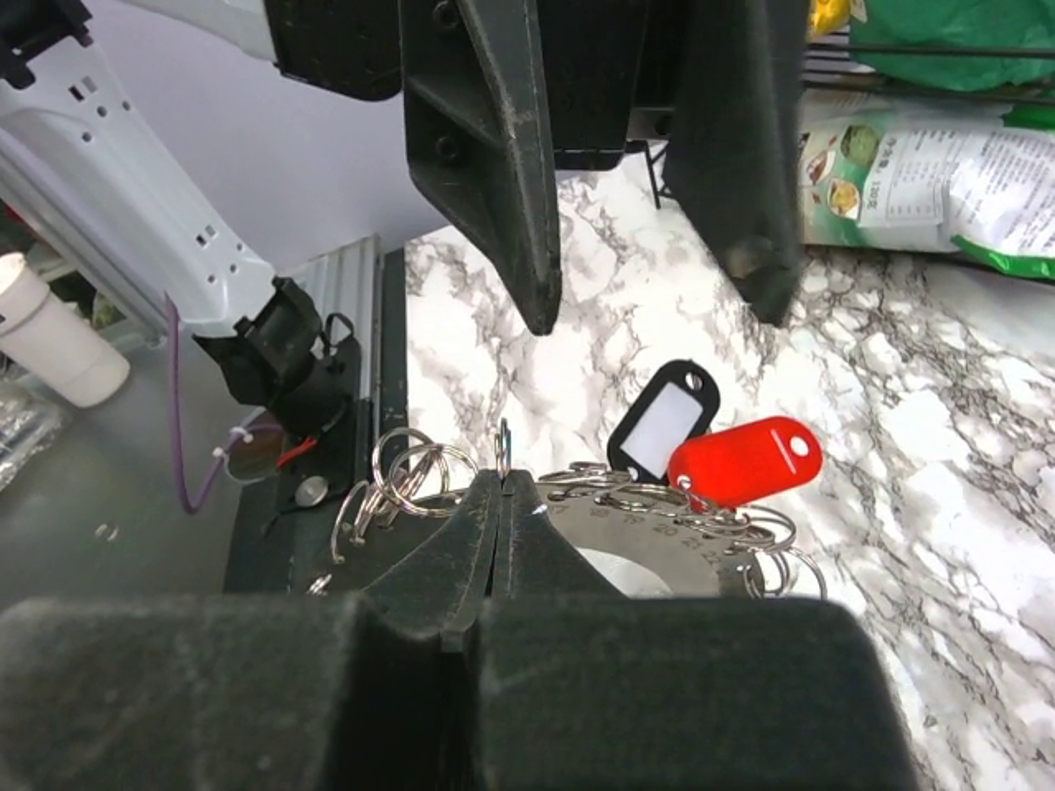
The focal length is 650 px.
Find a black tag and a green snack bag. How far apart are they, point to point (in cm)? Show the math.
Black tag: pixel (676, 407), depth: about 19.1 cm
Green snack bag: pixel (920, 28), depth: about 38.0 cm
Difference across the image: about 29.2 cm
Depth difference = 38.0 - 19.1 = 18.9 cm
Total distance = sqrt(difference across the image^2 + depth difference^2) = sqrt(29.2^2 + 18.9^2) = 34.8 cm
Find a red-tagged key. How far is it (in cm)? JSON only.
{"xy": [749, 462], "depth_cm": 18.4}
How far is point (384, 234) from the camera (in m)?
0.804
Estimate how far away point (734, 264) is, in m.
0.142
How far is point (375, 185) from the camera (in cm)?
75.2
